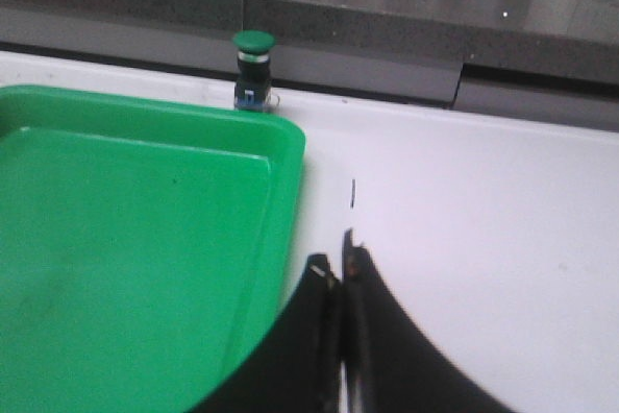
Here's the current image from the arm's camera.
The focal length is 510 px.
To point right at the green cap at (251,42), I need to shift 0.07 m left and 0.00 m up.
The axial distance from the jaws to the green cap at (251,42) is 0.35 m.
